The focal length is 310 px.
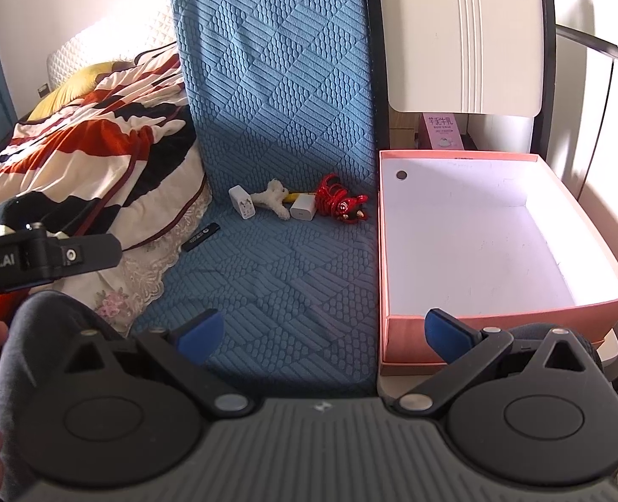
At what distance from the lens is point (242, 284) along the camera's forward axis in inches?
18.73

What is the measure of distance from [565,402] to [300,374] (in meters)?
0.334

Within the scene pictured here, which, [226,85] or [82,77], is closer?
[226,85]

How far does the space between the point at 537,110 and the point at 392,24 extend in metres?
0.275

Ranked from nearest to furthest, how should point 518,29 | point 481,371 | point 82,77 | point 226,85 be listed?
1. point 481,371
2. point 518,29
3. point 226,85
4. point 82,77

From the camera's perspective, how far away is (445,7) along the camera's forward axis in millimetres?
316

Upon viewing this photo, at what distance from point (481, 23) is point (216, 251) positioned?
57.3 centimetres

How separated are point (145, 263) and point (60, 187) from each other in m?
0.202

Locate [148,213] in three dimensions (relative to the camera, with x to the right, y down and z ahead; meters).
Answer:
(-0.263, -0.060, 0.466)

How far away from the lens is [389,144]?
1.565 ft

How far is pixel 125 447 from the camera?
0.134 ft

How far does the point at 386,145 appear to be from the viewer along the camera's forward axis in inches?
18.70

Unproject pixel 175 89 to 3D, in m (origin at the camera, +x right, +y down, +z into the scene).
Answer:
(-0.340, -0.400, 0.664)

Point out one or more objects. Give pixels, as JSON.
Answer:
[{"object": "pink box", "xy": [591, 309]}]

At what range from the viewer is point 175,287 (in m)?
0.486

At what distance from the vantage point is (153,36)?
1.261 m

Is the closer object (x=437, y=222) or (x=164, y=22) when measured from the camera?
(x=437, y=222)

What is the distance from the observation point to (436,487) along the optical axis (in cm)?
3.5
